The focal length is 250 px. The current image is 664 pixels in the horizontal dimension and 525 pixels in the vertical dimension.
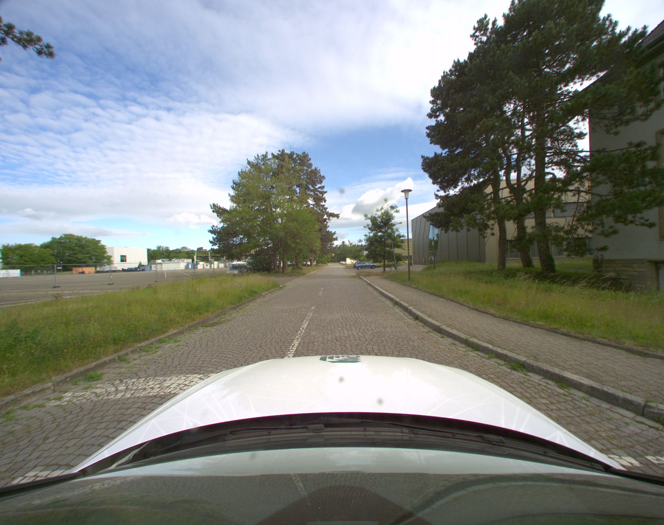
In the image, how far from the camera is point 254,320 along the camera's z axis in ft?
23.0

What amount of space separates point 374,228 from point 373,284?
37.1 ft

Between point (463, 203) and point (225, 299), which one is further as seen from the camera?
point (463, 203)

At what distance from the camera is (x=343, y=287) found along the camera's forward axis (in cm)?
1492

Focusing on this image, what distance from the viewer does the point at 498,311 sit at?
629 cm

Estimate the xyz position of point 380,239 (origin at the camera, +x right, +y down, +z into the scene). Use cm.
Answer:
(453, -220, 2576)

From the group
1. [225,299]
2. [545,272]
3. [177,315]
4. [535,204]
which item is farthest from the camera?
[545,272]

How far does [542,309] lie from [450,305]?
218 centimetres

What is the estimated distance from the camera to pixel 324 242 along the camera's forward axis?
62.2m

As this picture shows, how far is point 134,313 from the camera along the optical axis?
22.7 ft

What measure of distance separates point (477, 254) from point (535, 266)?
12.2m

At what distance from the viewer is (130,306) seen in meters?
8.06

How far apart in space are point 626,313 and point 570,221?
11240 mm

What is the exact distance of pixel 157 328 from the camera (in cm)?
561

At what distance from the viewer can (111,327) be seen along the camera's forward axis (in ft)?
17.4

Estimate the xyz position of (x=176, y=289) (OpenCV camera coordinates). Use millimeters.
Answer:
(-6920, 1225, 10736)

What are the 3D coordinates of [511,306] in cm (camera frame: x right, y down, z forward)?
(448, 115, 637)

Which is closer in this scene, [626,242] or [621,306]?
[621,306]

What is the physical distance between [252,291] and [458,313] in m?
9.41

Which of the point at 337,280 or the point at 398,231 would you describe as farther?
the point at 398,231

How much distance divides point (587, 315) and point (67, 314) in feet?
40.0

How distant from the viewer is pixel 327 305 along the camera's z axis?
336 inches

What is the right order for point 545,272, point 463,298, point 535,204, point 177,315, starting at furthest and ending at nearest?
point 545,272
point 535,204
point 463,298
point 177,315
